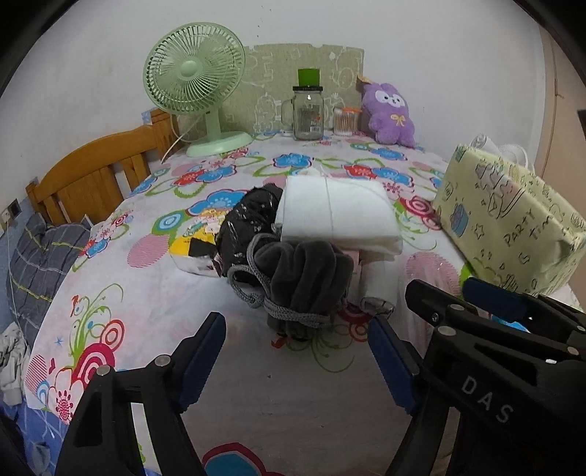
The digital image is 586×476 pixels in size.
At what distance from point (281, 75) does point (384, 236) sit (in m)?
0.59

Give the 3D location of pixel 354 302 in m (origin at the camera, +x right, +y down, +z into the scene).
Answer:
(0.041, 0.033, 0.153)

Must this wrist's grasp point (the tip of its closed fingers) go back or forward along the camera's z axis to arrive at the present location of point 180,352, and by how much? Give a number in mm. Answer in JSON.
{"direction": "back", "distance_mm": 54}

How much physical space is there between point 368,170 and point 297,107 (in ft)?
0.81

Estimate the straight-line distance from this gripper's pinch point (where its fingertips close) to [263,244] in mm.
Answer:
49

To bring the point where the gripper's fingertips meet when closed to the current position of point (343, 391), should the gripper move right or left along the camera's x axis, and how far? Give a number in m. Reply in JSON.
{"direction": "right", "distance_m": 0.028}

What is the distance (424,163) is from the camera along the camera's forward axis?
397mm

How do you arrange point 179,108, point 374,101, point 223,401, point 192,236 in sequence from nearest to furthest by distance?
point 223,401 < point 192,236 < point 179,108 < point 374,101

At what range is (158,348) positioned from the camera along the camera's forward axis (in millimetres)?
128

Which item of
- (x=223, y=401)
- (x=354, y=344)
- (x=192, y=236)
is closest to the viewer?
(x=223, y=401)

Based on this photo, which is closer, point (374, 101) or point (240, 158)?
point (240, 158)

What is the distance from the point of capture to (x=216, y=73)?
0.993ft

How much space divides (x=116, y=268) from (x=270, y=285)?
0.19m

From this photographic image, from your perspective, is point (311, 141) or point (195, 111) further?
point (311, 141)

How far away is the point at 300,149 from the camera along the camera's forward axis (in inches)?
16.90

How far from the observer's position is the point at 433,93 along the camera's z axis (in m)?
0.49

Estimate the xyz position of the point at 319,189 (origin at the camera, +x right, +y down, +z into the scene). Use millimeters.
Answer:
(18, -49, 163)

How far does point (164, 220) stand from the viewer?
9.79 inches

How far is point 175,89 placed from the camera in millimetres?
297

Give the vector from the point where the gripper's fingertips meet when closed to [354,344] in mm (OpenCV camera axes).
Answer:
(37, 21, 2)

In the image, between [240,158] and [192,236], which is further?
[240,158]

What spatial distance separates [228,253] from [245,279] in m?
0.02

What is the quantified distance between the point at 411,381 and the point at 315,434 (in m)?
0.07

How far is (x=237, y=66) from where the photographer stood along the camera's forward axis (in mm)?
312

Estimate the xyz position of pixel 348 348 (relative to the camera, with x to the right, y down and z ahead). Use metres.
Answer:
(0.033, 0.058, 0.130)

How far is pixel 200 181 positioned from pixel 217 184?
0.135ft

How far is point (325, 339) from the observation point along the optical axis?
136 millimetres
